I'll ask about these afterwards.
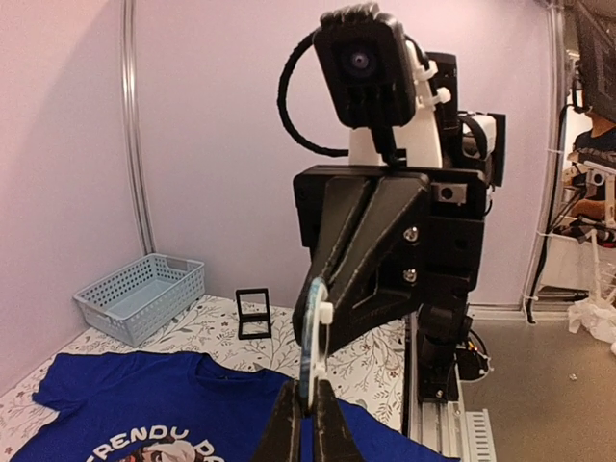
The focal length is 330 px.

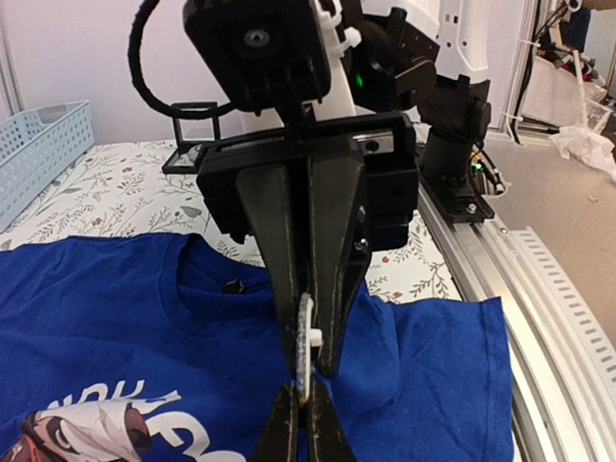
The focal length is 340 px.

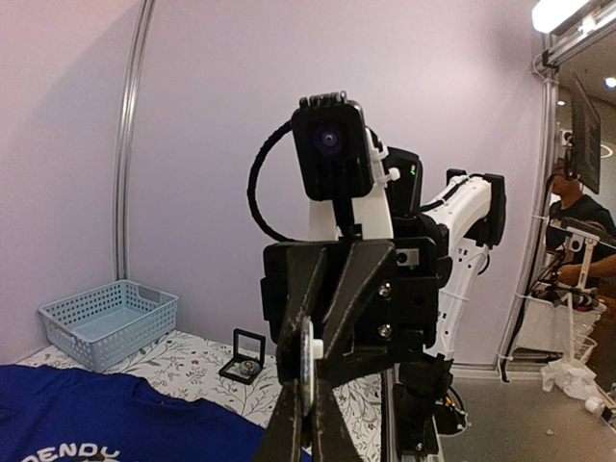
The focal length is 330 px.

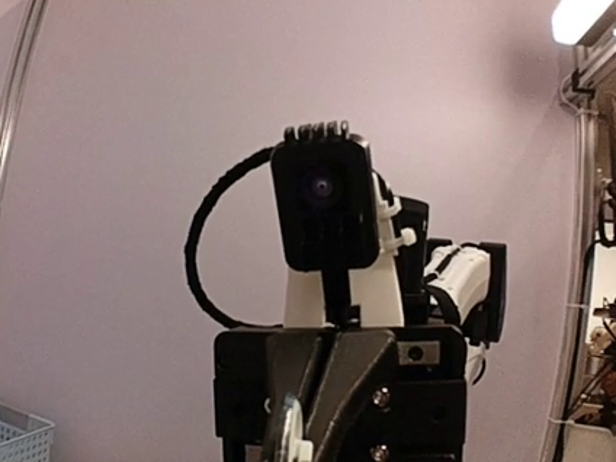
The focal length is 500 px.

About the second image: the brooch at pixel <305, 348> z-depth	3.8 in
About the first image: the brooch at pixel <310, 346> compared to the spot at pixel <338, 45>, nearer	the brooch at pixel <310, 346>
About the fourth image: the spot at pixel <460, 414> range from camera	6.8 in
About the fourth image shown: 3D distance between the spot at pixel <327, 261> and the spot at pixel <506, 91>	27.2 in
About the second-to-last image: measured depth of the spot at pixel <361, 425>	19.3 in
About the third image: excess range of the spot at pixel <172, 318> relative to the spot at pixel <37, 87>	10.6 in
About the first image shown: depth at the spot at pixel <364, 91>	5.0 in
